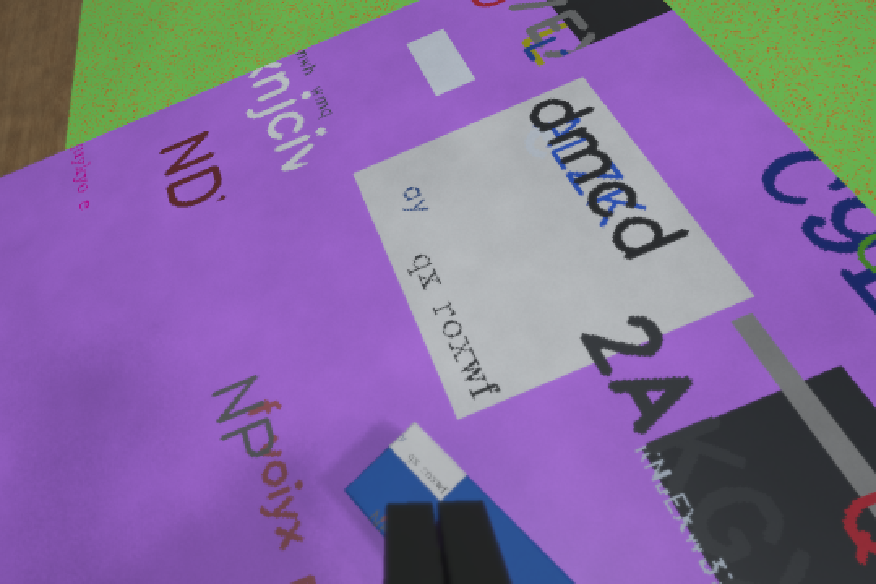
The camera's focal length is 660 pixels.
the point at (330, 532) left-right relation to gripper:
left
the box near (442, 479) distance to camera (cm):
19.7
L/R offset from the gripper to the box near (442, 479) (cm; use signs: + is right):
1.0
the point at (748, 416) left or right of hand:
right
